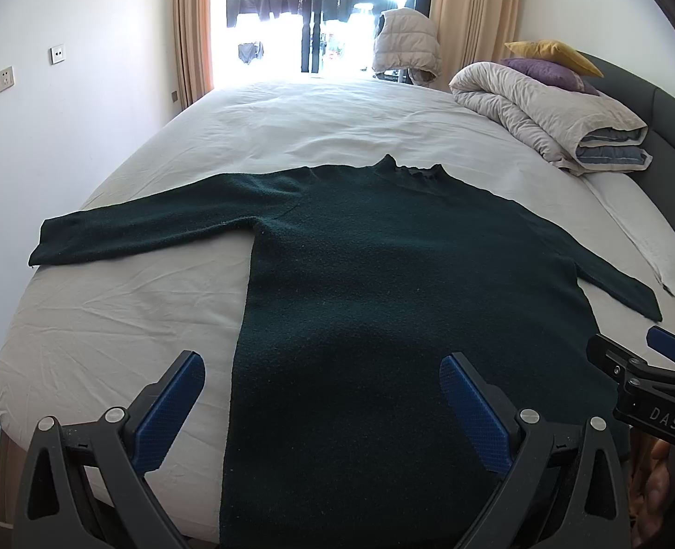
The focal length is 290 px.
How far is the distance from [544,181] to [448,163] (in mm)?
369

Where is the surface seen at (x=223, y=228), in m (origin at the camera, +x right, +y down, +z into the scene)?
(-0.157, -0.063, 0.367)

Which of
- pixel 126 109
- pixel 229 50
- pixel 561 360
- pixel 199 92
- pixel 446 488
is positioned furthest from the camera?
pixel 229 50

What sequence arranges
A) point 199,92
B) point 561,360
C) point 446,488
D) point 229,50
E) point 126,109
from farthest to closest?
1. point 229,50
2. point 199,92
3. point 126,109
4. point 561,360
5. point 446,488

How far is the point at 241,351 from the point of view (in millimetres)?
258

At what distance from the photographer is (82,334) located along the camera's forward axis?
0.789 ft

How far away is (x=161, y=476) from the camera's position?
6.59 inches

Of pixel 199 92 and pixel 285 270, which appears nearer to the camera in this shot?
pixel 285 270

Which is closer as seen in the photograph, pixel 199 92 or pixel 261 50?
pixel 199 92

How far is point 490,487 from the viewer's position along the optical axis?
0.599ft

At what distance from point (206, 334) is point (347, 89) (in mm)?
1181

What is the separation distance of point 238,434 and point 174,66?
2.610m

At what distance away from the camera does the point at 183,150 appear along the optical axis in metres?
0.549

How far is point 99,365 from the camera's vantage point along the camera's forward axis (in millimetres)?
222

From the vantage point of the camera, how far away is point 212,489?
172 mm

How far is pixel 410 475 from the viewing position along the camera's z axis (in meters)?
0.194

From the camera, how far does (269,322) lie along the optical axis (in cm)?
28.3

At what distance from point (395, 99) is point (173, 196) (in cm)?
99.9

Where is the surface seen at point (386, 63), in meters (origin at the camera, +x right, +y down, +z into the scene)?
(0.395, -1.609, 1.729)

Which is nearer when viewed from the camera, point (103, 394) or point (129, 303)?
point (103, 394)

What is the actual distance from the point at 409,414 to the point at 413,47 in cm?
234.0

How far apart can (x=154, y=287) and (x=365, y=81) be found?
4.746 feet

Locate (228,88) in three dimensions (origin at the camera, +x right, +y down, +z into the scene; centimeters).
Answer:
(-46.9, -81.6, 98.8)
